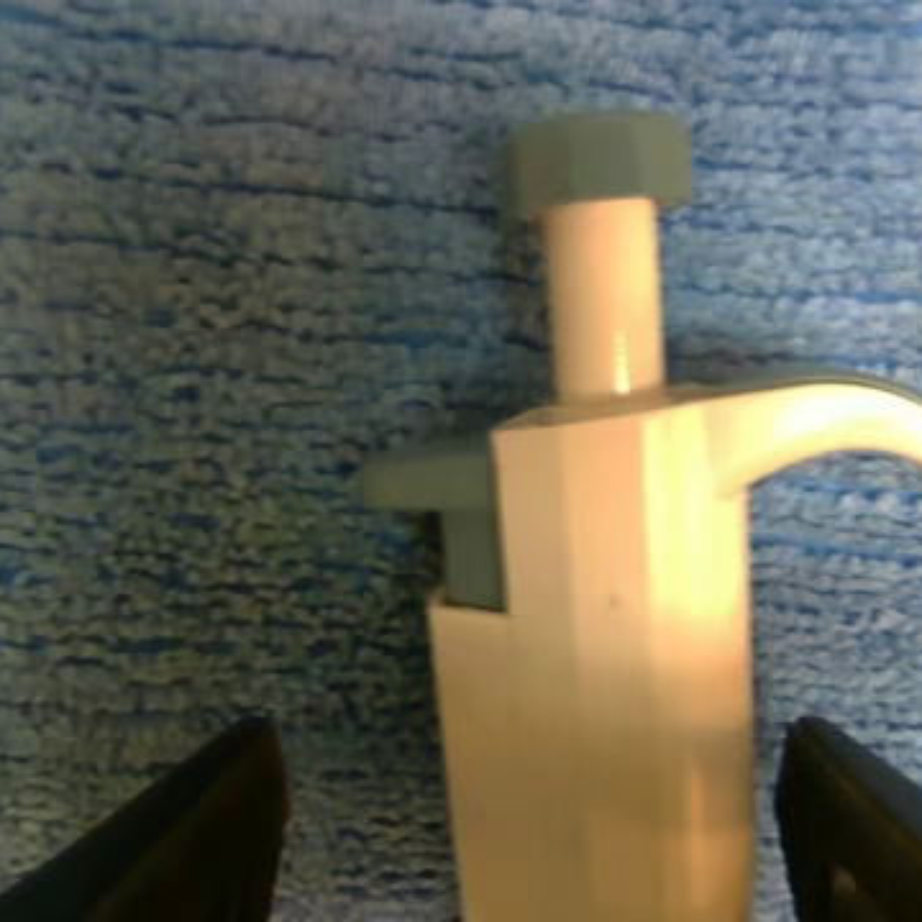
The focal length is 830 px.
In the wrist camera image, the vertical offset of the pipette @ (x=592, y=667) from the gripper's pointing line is twenty-three millimetres up.
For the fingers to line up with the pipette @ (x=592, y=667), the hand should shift eight millimetres right.
